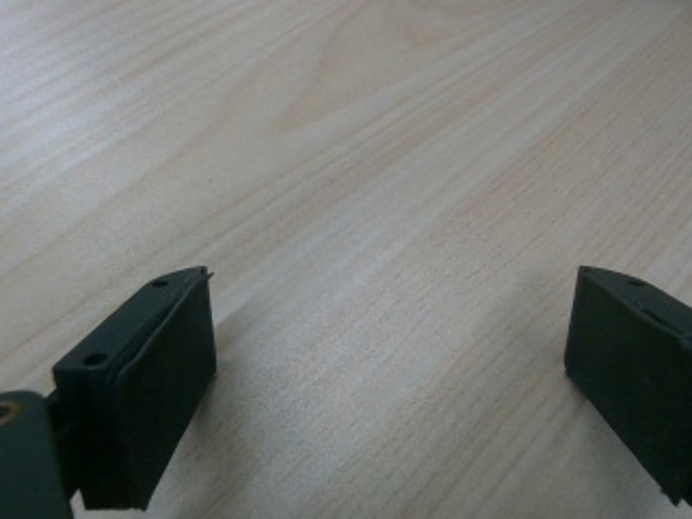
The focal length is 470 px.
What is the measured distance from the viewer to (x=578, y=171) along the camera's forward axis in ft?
0.443

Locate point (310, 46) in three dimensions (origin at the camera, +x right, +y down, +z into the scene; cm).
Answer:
(-1.2, -7.3, 16.0)

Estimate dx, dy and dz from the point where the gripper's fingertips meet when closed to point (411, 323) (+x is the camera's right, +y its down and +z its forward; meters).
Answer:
(0.004, 0.008, -0.001)

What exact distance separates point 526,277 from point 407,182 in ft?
0.136

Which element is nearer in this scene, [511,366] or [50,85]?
[511,366]

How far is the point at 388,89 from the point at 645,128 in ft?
0.267

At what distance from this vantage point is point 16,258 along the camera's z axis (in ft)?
0.393

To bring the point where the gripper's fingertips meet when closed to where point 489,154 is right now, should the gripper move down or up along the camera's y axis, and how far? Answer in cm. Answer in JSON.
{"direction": "up", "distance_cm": 3.9}

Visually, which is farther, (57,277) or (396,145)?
(396,145)

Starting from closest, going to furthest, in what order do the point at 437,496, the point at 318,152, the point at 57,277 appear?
the point at 437,496 → the point at 57,277 → the point at 318,152

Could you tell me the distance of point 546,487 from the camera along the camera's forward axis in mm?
96

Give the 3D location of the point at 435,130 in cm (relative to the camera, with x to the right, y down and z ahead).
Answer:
(2.7, -3.9, 14.2)

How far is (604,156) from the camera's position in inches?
5.44

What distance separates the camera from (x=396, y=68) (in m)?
0.156

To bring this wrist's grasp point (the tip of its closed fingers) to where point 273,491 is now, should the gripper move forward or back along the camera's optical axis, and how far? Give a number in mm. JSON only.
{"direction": "back", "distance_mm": 18}

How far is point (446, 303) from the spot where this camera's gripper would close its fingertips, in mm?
13

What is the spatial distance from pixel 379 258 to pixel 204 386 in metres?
0.052

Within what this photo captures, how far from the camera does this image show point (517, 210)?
0.128 metres

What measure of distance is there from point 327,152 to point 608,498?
109 mm

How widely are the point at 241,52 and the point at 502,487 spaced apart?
0.149m

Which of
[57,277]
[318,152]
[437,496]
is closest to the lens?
[437,496]

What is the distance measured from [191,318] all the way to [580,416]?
0.279 feet

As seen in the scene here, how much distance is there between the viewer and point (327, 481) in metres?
0.096

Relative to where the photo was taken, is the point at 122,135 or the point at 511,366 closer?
the point at 511,366

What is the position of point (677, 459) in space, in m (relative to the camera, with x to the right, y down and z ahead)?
(0.048, 0.029, 0.066)

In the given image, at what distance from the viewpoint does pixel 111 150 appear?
0.450 feet

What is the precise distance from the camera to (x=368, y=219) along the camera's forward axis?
0.415 ft
